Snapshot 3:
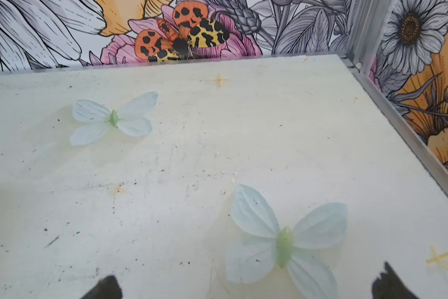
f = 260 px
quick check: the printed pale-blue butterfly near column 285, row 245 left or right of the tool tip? right
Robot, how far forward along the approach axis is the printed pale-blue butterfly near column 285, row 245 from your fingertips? 3.5 inches
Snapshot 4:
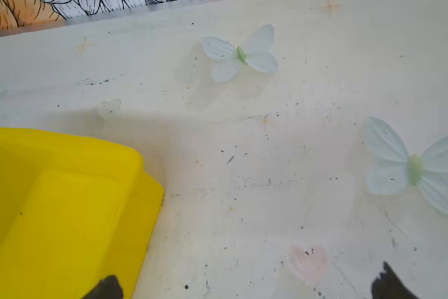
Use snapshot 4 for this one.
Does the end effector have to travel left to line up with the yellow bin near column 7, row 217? yes
